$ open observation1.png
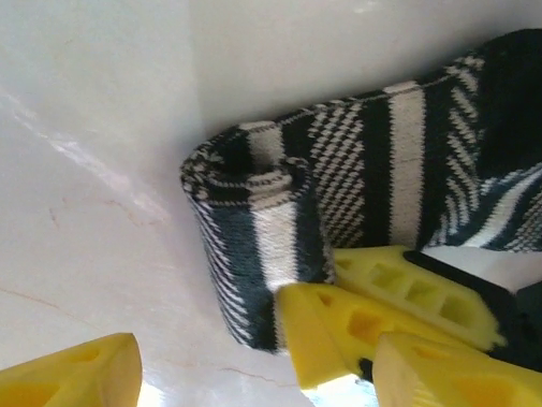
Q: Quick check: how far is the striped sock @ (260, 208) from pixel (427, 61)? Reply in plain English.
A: Roughly 75 mm in a straight line.
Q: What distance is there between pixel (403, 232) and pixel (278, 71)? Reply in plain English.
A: That's roughly 78 mm.
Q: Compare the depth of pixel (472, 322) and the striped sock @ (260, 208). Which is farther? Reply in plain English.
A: My answer is pixel (472, 322).
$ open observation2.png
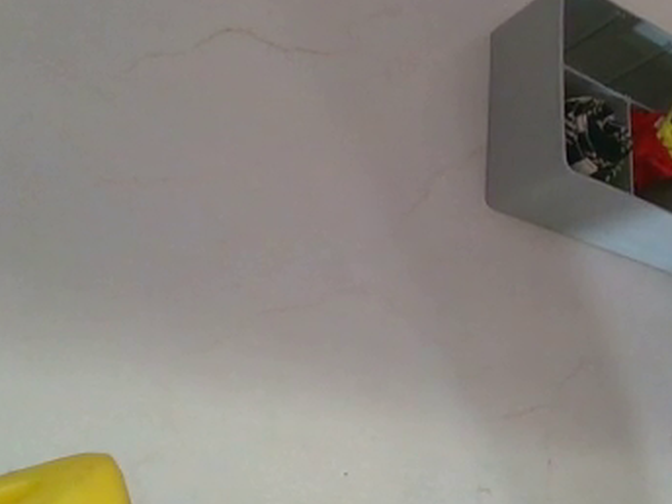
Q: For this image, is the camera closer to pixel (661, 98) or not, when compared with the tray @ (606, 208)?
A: no
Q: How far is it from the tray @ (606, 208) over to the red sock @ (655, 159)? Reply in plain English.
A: Somewhere around 59 mm.
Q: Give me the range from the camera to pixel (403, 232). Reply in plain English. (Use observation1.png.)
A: Close to 159 mm.
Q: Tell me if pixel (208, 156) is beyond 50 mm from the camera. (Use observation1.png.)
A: yes
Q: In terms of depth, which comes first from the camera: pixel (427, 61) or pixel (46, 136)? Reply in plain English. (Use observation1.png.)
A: Pixel (46, 136) is in front.
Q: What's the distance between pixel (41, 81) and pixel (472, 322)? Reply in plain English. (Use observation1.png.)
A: 139 mm
